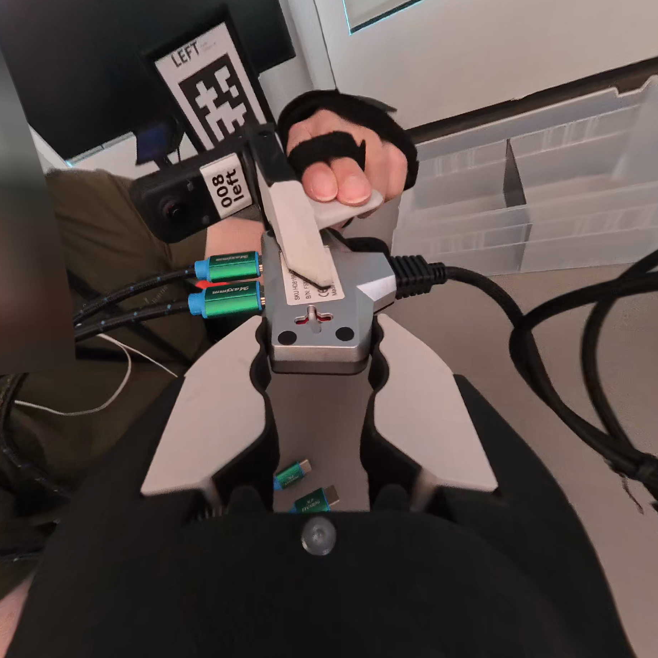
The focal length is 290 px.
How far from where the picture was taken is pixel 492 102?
7.249 ft

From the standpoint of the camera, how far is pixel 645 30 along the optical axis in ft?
5.927

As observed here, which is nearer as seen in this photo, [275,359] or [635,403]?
[275,359]

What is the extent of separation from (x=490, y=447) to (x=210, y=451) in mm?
67

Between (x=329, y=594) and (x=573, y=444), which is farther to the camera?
(x=573, y=444)

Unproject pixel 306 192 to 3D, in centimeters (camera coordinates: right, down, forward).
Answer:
(-1.2, -6.9, 14.9)

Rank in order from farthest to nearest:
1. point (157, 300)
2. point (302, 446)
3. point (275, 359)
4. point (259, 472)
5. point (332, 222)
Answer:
point (157, 300), point (302, 446), point (332, 222), point (275, 359), point (259, 472)

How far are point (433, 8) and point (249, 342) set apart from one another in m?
2.839

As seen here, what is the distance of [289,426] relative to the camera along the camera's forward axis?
341mm

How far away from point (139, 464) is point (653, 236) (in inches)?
18.15

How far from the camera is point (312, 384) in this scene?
0.367 metres

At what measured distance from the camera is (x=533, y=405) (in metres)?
0.272

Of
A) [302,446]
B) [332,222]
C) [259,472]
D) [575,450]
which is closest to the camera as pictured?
[259,472]

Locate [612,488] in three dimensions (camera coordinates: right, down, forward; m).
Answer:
(0.212, 0.120, 0.220)

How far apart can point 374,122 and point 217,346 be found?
17.5 centimetres

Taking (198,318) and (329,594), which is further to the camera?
(198,318)

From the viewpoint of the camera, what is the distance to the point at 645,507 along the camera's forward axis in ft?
0.682

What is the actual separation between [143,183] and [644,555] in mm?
415

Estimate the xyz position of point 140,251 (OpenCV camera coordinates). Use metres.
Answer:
(-0.253, -0.102, 0.379)

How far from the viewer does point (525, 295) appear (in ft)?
1.143

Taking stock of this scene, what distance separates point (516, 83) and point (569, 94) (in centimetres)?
36.2

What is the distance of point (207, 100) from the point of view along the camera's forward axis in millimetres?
703

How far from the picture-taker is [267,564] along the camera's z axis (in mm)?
45
